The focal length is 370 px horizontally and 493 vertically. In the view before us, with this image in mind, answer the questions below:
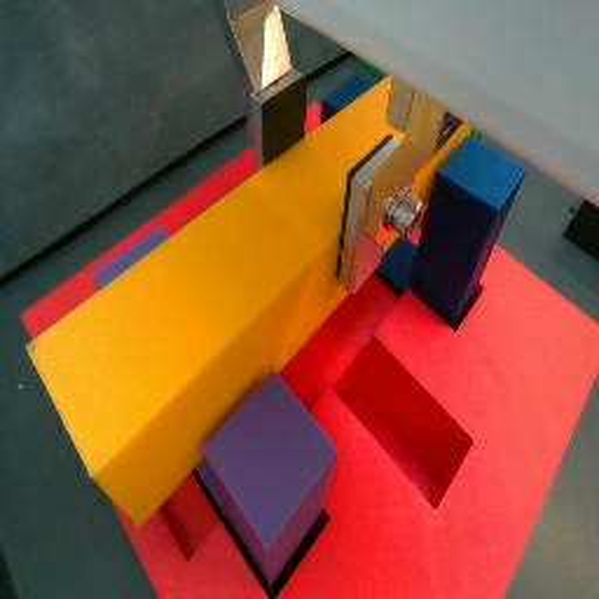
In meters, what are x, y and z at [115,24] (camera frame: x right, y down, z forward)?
(-0.143, -0.169, 0.295)

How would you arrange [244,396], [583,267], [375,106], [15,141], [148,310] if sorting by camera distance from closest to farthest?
[148,310]
[244,396]
[375,106]
[15,141]
[583,267]

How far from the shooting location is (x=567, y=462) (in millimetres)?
221

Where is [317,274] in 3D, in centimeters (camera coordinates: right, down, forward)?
(0.8, -0.7, 12.5)

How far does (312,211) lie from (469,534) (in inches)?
4.73

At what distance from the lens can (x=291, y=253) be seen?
0.12 meters

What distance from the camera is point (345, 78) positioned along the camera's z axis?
41.7 centimetres

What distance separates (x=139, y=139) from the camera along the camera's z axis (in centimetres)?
30.9

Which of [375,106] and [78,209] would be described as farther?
[78,209]

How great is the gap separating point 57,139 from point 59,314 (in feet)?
0.46

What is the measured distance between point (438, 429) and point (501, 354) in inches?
1.81

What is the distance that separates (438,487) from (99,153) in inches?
11.90

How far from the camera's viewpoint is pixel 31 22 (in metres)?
0.27

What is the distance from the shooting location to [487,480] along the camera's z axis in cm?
16.3

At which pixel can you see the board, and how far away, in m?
(527, 445), 0.170 m

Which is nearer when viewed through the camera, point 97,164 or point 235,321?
point 235,321

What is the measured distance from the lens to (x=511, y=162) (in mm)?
166

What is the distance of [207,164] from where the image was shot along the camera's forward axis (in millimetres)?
337
